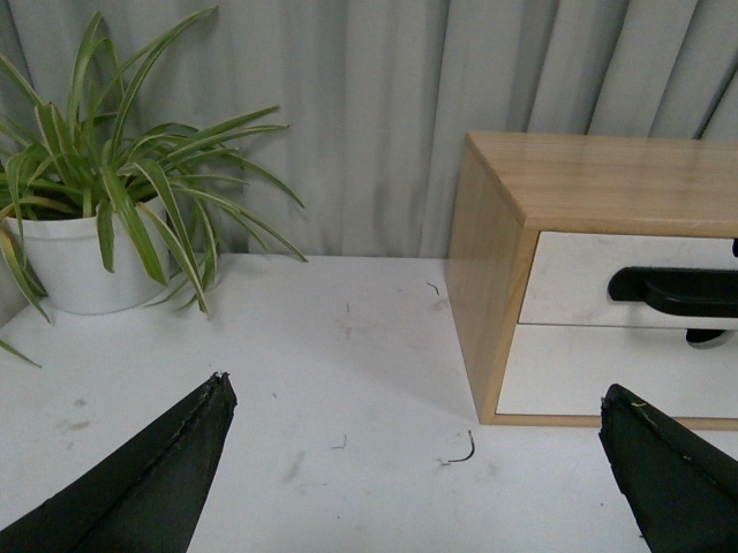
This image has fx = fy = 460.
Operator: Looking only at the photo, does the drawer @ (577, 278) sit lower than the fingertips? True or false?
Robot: False.
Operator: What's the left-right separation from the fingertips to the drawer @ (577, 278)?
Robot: It's 146 mm right.
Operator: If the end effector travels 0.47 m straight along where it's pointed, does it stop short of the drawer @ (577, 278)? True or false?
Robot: False.
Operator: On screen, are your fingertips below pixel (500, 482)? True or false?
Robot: False.
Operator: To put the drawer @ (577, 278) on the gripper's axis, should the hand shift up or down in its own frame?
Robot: You'd move down.
